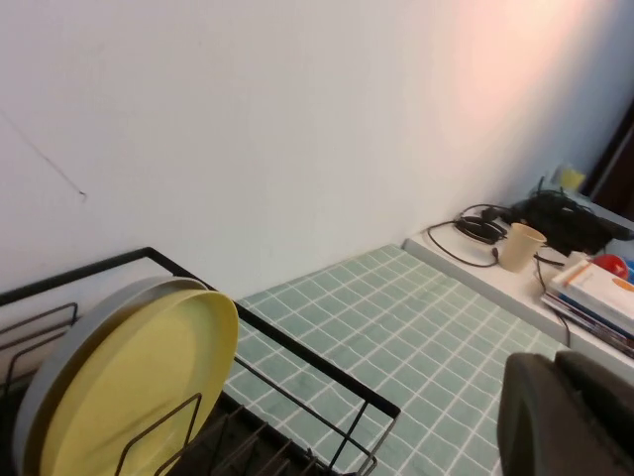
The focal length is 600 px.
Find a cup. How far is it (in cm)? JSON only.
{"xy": [519, 245], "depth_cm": 115.1}
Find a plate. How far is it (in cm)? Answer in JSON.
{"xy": [140, 387], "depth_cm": 42.7}
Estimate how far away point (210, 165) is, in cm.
61.3
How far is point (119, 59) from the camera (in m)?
0.47
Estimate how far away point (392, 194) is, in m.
1.01
